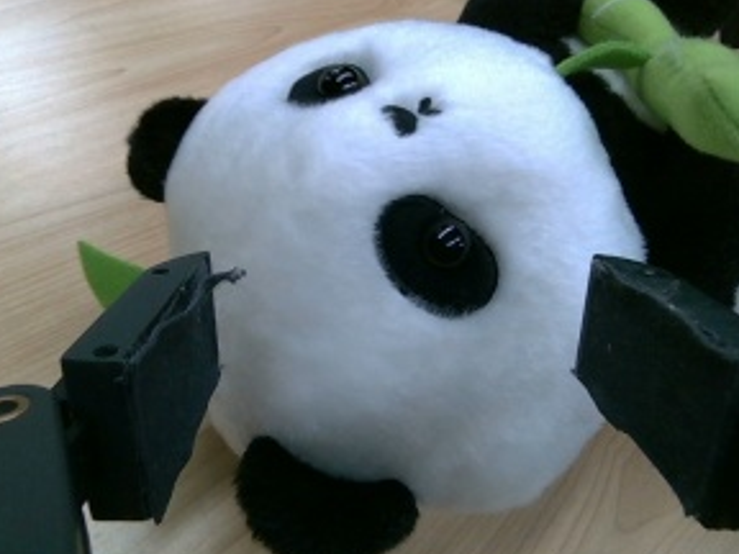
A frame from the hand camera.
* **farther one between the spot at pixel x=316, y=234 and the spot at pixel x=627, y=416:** spot at pixel x=316, y=234
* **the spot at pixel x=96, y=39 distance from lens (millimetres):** 272
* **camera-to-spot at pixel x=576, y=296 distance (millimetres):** 130
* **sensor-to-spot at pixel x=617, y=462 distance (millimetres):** 203
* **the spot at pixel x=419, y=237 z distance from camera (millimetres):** 129
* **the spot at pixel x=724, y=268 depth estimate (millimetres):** 145
